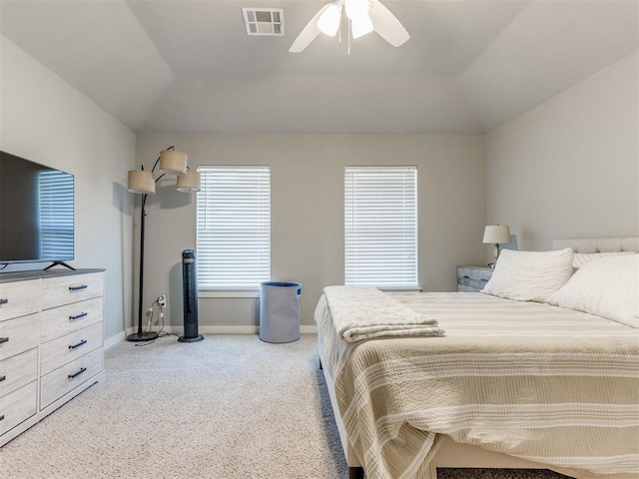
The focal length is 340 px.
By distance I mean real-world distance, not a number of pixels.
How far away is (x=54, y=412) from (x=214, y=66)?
3147 millimetres

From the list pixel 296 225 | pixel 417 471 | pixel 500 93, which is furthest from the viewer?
pixel 296 225

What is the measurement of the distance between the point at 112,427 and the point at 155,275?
2433mm

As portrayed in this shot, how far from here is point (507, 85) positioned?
336 centimetres

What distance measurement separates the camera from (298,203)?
167 inches

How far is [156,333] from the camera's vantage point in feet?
12.8

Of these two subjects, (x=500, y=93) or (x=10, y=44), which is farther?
(x=500, y=93)

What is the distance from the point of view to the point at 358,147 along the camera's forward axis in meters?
4.29

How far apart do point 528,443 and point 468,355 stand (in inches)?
15.5

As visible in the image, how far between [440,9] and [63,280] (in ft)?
11.0

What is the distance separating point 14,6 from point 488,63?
378 centimetres

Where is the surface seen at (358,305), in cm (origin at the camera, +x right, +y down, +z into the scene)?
(22, 36, 186)

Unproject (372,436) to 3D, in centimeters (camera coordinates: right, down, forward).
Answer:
(19, 72, 123)

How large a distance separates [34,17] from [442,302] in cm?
342

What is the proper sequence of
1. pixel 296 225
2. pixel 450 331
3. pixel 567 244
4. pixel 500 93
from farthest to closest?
pixel 296 225 → pixel 500 93 → pixel 567 244 → pixel 450 331

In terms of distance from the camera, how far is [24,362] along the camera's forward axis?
1.93 metres

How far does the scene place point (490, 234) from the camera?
354cm

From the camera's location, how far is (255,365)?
3.01 m

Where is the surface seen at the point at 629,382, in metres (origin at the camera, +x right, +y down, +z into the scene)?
(1.18, 0.54, 1.29)

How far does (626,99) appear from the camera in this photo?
97.0 inches

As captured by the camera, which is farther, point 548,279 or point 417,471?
point 548,279

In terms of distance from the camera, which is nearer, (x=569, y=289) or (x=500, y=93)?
(x=569, y=289)

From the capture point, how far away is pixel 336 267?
167 inches
